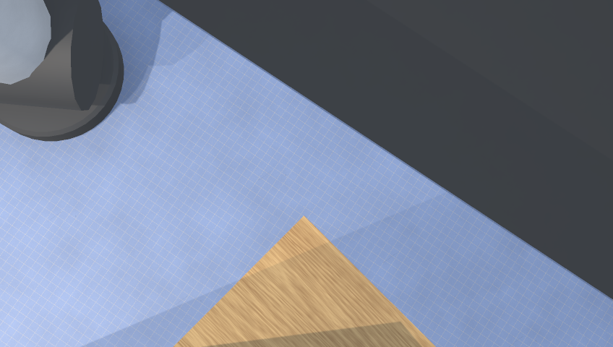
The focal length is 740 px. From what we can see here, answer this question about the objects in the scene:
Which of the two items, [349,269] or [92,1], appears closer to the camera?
[92,1]

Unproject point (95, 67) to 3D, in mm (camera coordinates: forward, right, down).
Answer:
(697, -199, -100)

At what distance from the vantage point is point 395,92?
1716 millimetres

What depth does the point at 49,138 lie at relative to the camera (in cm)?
73.7

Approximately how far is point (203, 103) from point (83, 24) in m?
0.16

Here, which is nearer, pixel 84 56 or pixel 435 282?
pixel 84 56

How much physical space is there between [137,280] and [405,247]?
0.897ft

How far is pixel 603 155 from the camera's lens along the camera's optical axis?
172.0 centimetres

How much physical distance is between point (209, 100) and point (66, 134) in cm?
14.6

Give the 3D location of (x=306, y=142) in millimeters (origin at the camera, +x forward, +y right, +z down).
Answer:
(769, 0, -32)

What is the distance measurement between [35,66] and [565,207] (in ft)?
4.49

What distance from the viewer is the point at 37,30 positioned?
1.910 ft

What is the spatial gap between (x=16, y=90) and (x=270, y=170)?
257 millimetres

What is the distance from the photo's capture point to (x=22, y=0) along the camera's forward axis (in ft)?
1.80

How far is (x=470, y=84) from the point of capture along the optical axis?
1.73 m

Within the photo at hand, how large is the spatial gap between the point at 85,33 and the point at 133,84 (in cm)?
11.8

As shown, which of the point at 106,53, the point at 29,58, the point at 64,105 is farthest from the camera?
the point at 106,53

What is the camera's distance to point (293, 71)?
1.71 metres

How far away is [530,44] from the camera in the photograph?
1745 mm

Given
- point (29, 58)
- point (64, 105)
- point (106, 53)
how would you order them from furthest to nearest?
point (106, 53) → point (64, 105) → point (29, 58)

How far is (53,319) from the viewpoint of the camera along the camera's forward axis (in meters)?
0.73

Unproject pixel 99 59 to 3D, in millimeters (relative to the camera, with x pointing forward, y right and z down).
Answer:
(710, -198, -109)

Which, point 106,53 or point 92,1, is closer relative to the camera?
point 92,1
